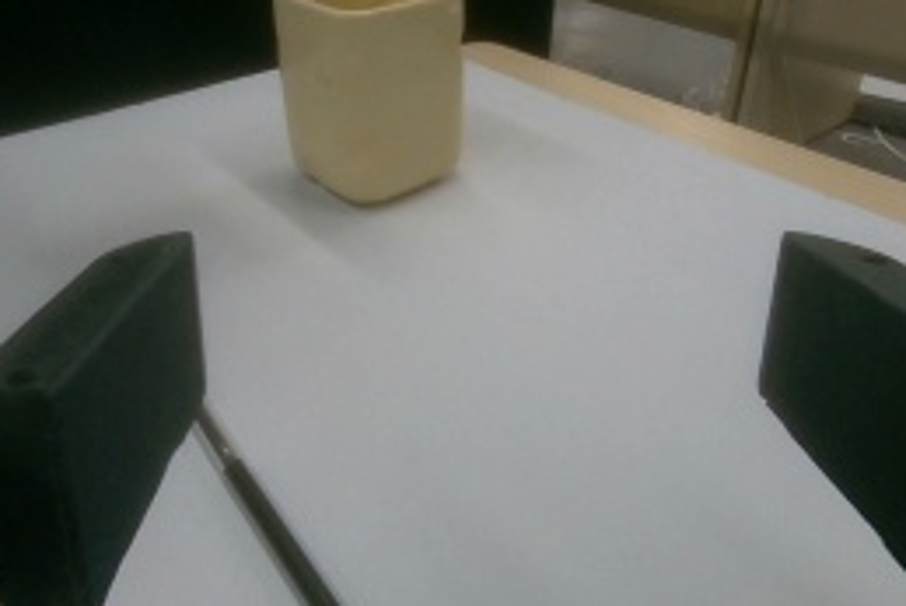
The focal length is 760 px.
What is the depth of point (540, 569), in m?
0.233
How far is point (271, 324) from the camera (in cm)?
34.0
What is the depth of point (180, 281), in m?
0.081
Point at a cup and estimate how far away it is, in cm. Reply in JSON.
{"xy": [369, 22], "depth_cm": 37.0}
